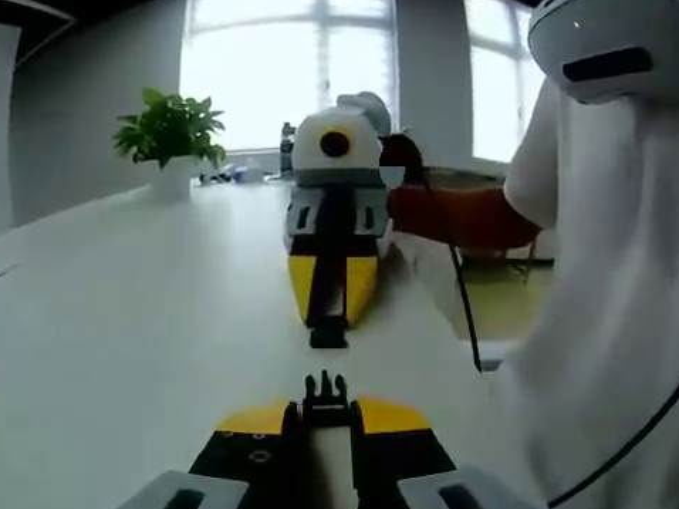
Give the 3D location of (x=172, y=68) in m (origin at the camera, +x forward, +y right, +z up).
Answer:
(1.882, -1.350, 1.571)

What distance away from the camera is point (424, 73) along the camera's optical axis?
2065 mm

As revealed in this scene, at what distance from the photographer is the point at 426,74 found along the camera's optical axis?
206.8 cm

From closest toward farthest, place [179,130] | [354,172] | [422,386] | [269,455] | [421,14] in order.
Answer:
[269,455]
[422,386]
[354,172]
[179,130]
[421,14]

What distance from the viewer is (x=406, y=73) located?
6.767 feet

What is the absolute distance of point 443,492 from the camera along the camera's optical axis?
0.164 ft

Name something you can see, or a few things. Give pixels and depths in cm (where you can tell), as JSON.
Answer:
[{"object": "white shirt", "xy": [642, 331]}, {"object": "potted plant", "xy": [174, 132], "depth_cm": 73.7}]

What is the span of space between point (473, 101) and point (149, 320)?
270.4 centimetres

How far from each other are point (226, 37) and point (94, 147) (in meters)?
1.560

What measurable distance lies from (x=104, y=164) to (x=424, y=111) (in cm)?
281.8

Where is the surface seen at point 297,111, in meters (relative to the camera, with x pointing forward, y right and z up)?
(2.184, -0.313, 1.131)

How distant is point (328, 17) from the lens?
194.3cm

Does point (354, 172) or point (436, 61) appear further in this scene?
point (436, 61)

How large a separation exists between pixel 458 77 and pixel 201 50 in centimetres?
217.4

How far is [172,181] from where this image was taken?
77.6 centimetres

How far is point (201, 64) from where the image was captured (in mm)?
1975

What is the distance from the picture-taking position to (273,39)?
6.473 feet

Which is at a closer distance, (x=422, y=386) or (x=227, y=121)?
(x=422, y=386)
